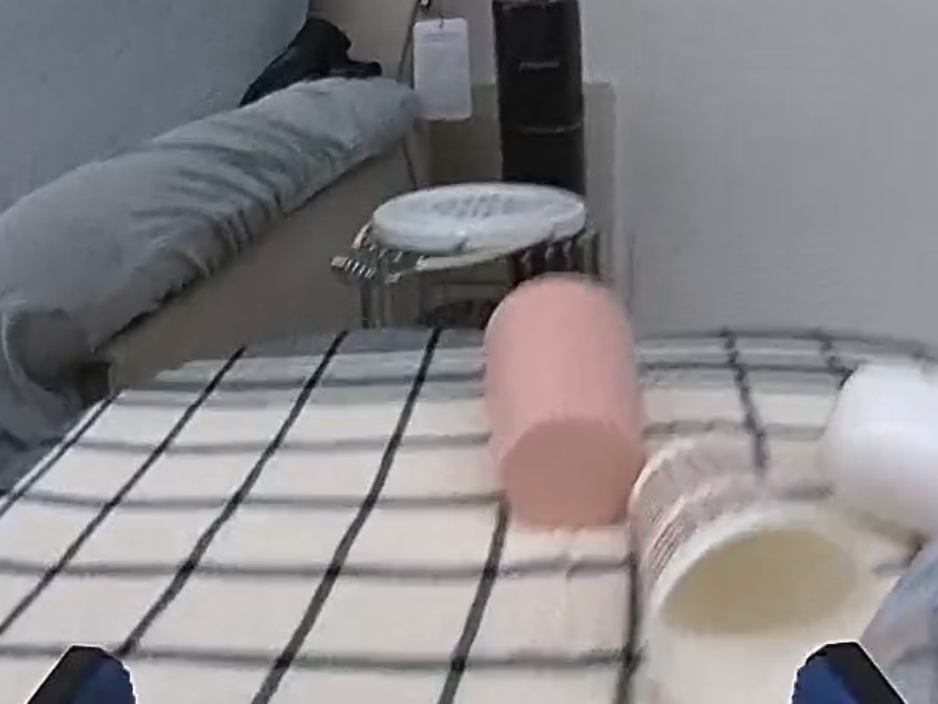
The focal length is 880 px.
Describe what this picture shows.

A pink cylinder, an open patterned cup and a white object sit on a white cloth with a dark grid pattern, with gray bedding or cushioning and a small stand with a round white top behind them.

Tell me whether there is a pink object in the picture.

Yes, there is a pink cylindrical object standing on the cloth.

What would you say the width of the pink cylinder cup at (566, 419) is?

65 mm

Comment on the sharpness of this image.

The image is rather soft and blurry, with little fine detail visible.

